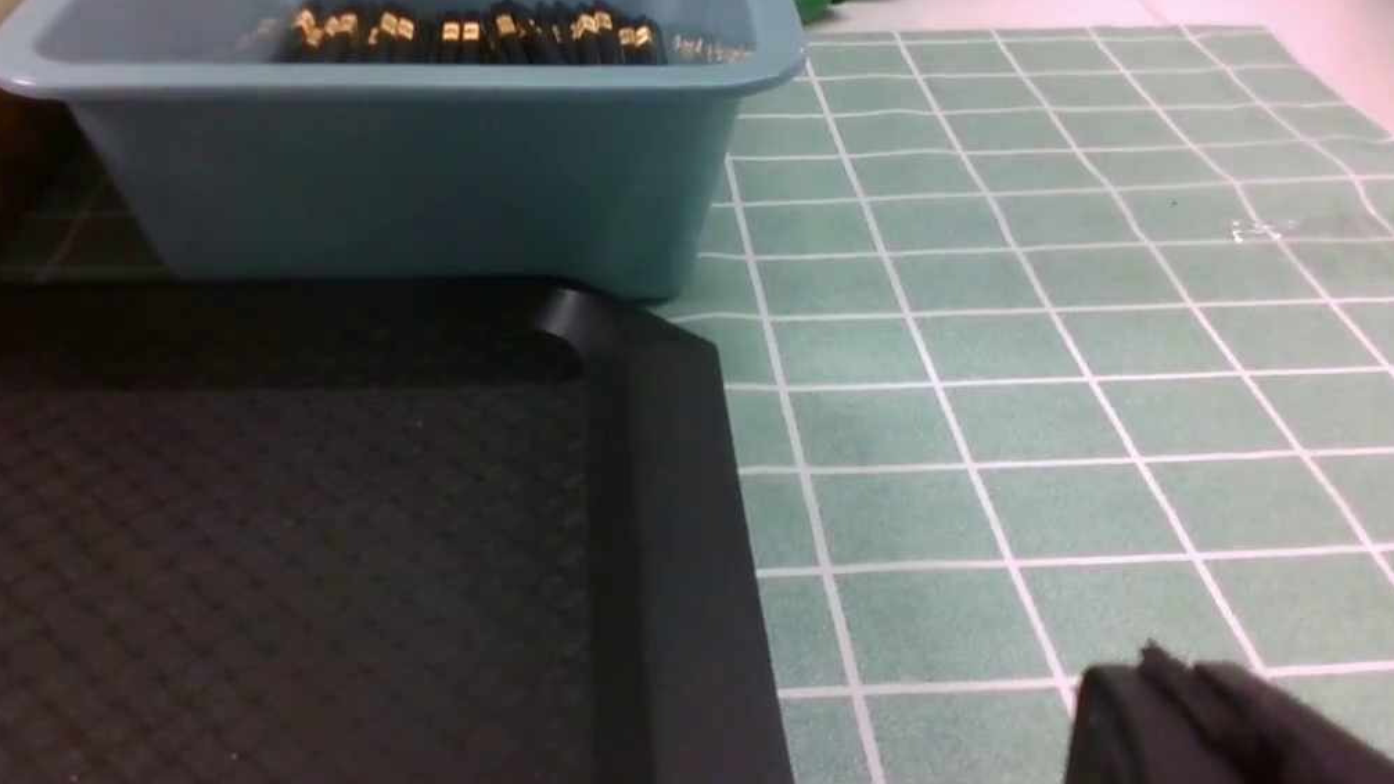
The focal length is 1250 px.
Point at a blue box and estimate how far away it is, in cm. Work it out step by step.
Position in the image: (416, 172)
Edge pixels: (68, 105), (739, 105)
Apparent size = 739 - 68 = 671 px
True size ≈ 18.4 cm
Depth = focal length × true size / apparent size = 1250 × 18.4 / 671 = 34.3 cm
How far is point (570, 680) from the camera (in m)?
0.294
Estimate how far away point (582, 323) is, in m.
0.395
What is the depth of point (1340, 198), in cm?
51.1
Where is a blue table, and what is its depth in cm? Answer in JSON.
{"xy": [1109, 366], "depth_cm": 41.1}
